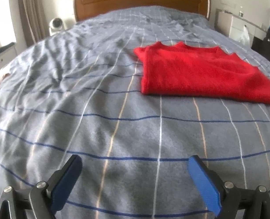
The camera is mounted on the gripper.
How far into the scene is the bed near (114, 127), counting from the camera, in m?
roughly 0.133 m

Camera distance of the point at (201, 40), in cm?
roughly 39.6 cm

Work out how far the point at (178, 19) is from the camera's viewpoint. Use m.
roughly 0.988 m

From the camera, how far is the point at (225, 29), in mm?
roughly 1149 mm

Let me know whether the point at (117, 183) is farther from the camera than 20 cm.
no

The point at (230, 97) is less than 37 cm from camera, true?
yes

